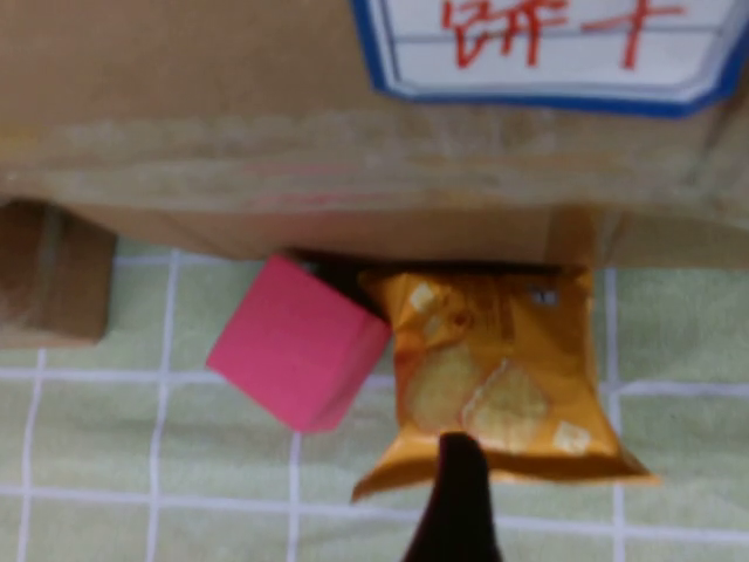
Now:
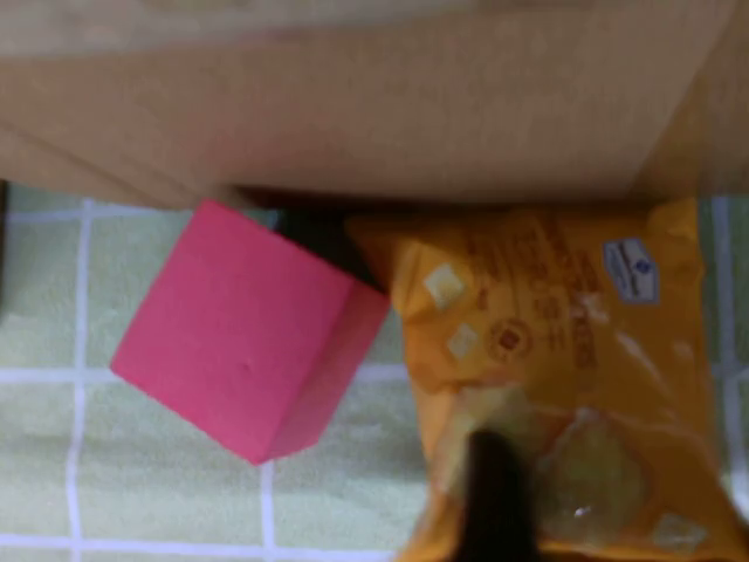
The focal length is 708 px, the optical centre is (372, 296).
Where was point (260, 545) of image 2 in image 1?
[288, 501]
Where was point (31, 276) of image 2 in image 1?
[131, 305]
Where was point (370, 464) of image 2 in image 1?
[369, 446]
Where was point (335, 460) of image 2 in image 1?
[344, 443]
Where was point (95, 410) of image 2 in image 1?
[173, 402]
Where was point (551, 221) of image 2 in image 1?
[494, 282]
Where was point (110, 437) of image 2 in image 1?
[184, 422]
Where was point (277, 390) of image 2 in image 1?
[311, 384]
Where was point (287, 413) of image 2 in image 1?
[317, 400]
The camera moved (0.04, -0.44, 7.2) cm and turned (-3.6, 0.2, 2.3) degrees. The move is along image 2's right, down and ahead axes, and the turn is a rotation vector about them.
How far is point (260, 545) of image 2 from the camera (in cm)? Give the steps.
In image 1: (288, 501)
Lens distortion: small
With the camera's turn undone = (288, 501) rotated by (3.6, -0.2, -2.3) degrees = (294, 457)
Shift in y = 457 - 545 = -88 px
Pixels from centre = 457 - 296 = 161 px
Depth = (focal length * move down - pixels from centre * move ahead) / shift = (708 * (-0.44) - 161 * 7.2) / (-88) = (-311.52 - 1159.2) / (-88) = -1470.72 / (-88) = 16.7 cm
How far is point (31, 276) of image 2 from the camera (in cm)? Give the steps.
In image 1: (131, 305)
Lens distortion: small
With the camera's turn undone = (131, 305) rotated by (3.6, -0.2, -2.3) degrees = (128, 270)
Shift in x = 128 - 31 = 97 px
Pixels from centre = 128 - 372 = -244 px
Depth = (focal length * move right - pixels from centre * move ahead) / shift = (708 * 0.04 - (-244) * 7.2) / 97 = (28.32 - (-1756.8)) / 97 = 1785.12 / 97 = 18.4 cm
